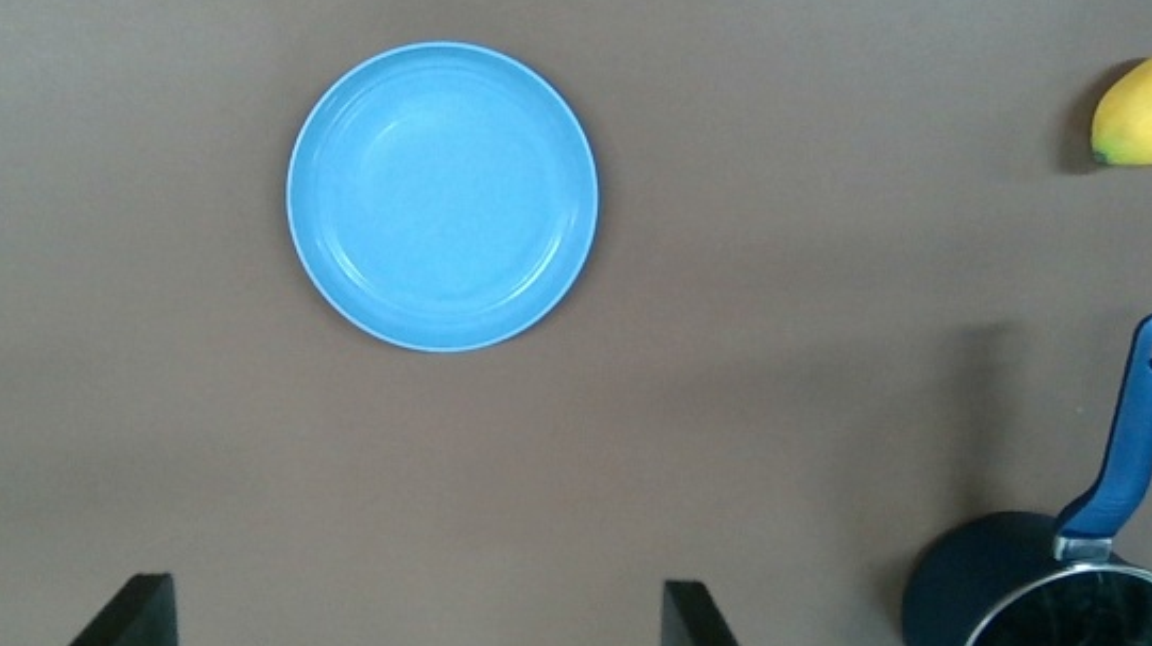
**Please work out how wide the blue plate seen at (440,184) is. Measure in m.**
0.200 m.

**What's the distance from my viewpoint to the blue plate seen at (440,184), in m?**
0.546 m.

